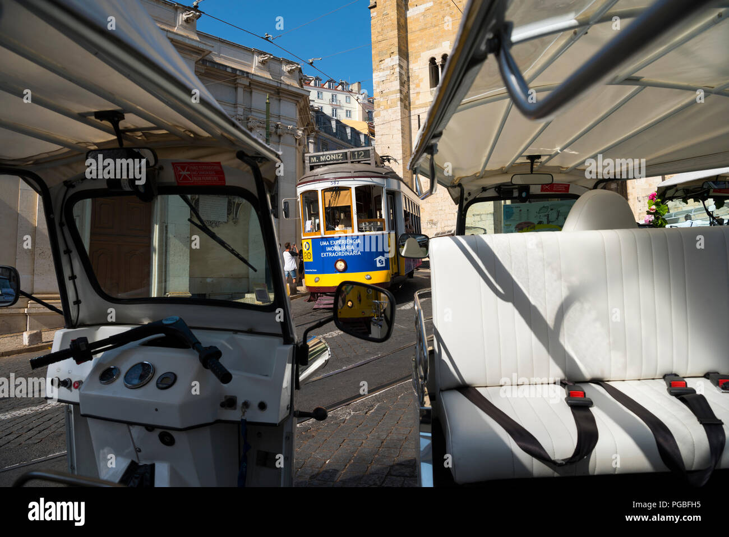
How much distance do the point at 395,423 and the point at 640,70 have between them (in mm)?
3153

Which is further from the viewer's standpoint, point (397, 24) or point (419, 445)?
point (397, 24)

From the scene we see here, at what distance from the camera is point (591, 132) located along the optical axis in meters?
3.55

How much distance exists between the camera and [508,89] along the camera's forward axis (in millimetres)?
1168

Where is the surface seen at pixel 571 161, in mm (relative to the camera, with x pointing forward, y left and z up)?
(4355, -1981, 1019)

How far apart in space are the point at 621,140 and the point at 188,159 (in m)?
3.28

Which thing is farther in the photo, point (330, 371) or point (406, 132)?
point (406, 132)

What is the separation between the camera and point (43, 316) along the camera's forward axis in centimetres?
966

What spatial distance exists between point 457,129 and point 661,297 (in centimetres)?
167

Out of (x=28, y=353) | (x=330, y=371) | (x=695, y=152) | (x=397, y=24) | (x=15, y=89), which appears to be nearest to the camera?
(x=15, y=89)

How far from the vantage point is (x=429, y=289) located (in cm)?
327

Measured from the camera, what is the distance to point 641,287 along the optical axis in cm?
267

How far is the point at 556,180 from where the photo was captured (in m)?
4.70

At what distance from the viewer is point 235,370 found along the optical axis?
1.92 metres

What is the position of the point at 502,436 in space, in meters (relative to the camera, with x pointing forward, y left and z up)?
(2.03, -0.61, -0.75)

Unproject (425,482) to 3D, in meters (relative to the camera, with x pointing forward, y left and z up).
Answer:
(1.98, -0.26, -0.93)

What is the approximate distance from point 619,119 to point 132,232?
10.6ft

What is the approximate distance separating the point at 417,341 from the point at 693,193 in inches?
327

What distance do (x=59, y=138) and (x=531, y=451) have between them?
248cm

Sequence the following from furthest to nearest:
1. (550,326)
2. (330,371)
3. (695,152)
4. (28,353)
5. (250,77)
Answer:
(250,77) → (28,353) → (330,371) → (695,152) → (550,326)

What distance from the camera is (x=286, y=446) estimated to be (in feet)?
6.49

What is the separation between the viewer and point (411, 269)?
14516 mm

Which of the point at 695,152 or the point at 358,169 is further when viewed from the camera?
the point at 358,169
